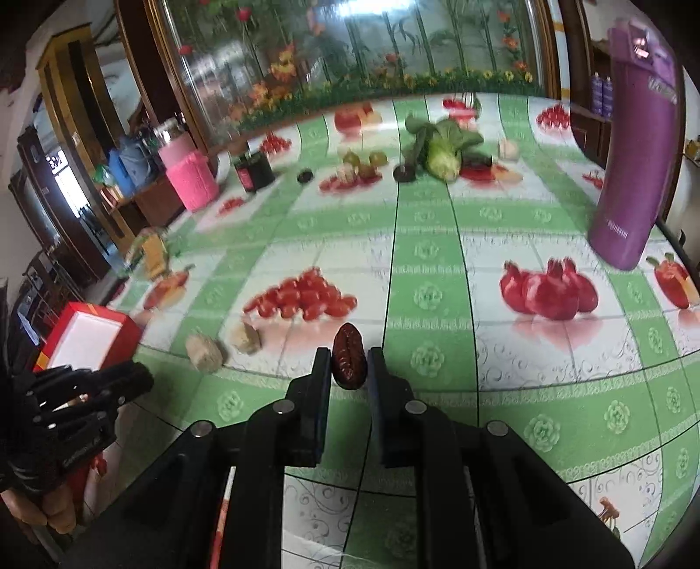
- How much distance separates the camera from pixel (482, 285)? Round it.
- 18 cm.
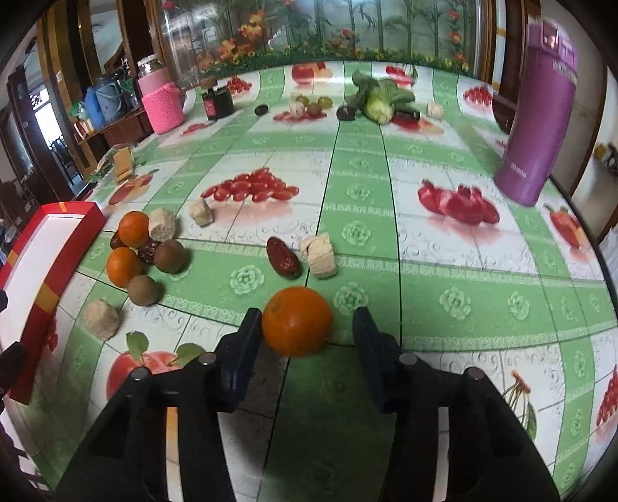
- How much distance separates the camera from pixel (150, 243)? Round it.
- 16 cm.
